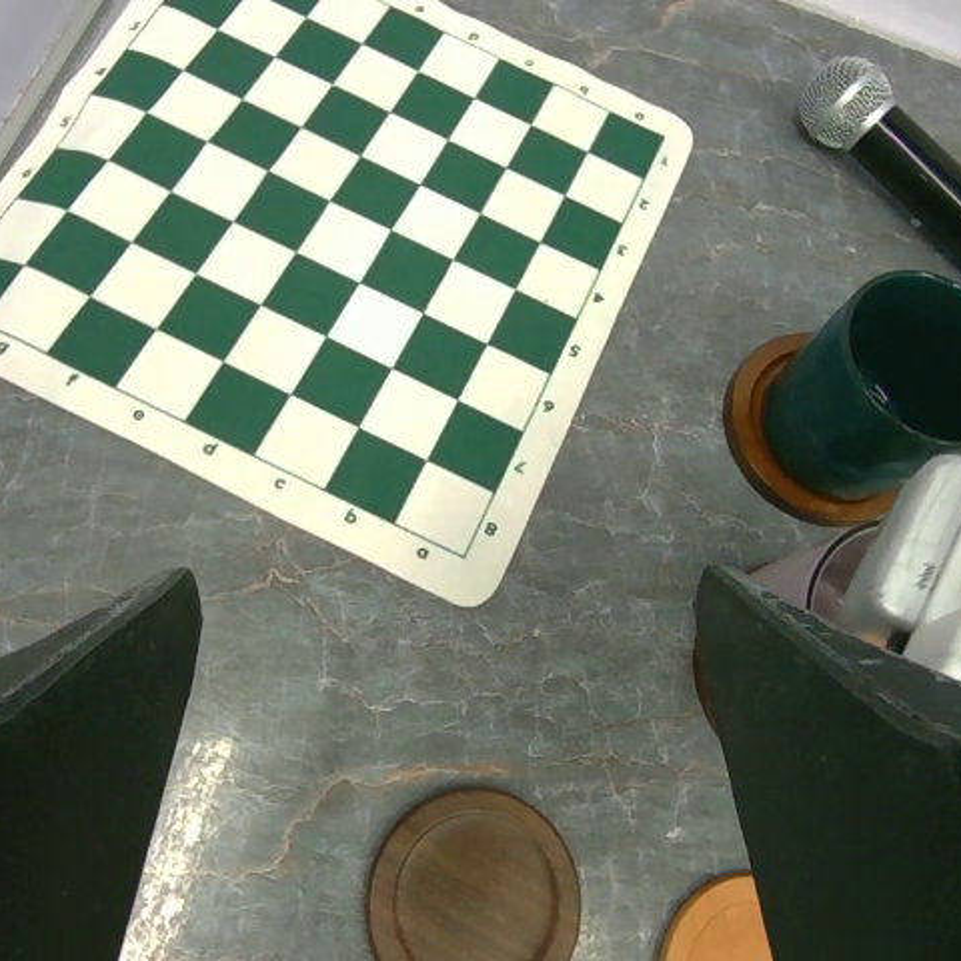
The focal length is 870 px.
<question>What's the distance from the claw tips to the dark brown coaster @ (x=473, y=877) in millimetres?</question>
<answer>approximately 254 millimeters</answer>
